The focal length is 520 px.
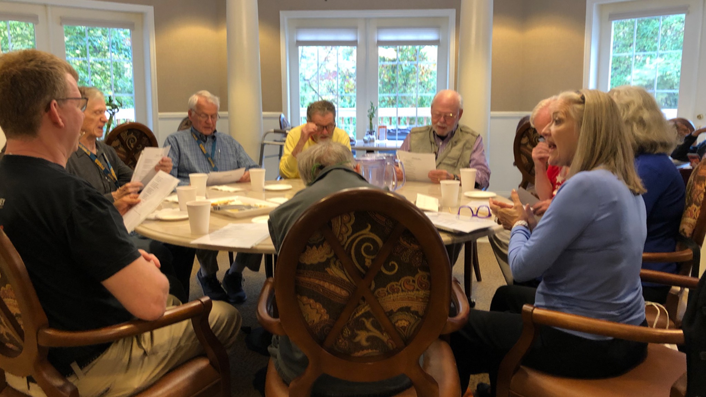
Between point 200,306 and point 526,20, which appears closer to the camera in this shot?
point 200,306

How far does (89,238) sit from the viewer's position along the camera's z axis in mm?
1077

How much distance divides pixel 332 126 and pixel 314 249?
2.14 m

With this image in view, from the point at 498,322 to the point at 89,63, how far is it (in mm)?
5652

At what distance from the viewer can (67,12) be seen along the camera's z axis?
5.38m

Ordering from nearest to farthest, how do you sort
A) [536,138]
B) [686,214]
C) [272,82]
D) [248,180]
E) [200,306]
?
[200,306]
[686,214]
[248,180]
[536,138]
[272,82]

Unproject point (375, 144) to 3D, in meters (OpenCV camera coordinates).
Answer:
(0.23, -0.55, 5.30)

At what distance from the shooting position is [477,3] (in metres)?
4.96

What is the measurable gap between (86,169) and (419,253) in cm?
186

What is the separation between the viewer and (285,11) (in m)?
6.05

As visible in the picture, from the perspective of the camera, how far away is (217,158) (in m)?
3.12

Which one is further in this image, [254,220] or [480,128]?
[480,128]

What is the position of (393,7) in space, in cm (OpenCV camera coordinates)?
(47, -220, 594)

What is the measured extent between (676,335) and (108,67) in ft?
19.9

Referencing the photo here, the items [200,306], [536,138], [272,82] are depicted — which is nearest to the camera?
[200,306]

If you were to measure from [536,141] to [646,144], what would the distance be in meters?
1.70

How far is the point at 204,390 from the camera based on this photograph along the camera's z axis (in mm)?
1281

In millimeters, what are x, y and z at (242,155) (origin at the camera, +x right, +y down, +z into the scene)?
(-692, -272, 3252)

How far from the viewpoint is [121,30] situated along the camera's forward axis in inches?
229

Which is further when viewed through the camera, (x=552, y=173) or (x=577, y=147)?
(x=552, y=173)

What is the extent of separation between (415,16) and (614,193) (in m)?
5.21

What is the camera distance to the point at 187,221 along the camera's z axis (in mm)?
1882

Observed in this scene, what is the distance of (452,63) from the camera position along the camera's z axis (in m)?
6.02
